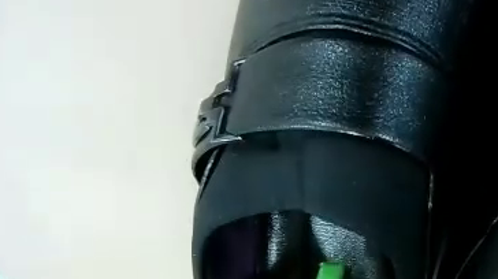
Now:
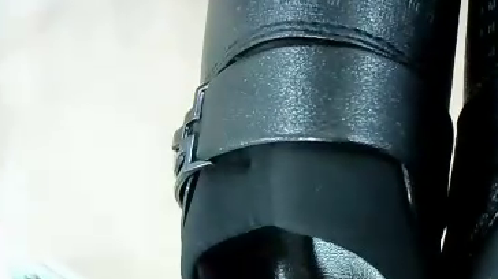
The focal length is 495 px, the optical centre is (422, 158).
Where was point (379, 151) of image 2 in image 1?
moved
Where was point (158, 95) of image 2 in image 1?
out of view
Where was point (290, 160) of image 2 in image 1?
moved
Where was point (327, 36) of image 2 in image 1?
moved
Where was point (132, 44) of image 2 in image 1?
out of view
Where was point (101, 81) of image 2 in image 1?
out of view
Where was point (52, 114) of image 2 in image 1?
out of view
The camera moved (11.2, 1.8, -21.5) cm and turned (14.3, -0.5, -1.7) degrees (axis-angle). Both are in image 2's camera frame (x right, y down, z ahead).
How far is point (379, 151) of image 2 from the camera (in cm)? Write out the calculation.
Same point in image 1: it moved, so can't triangulate
Depth by eye ~ 10.9 cm
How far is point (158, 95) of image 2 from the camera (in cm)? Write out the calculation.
Same point in image 1: out of view, so can't triangulate
Depth by eye ~ 41.2 cm
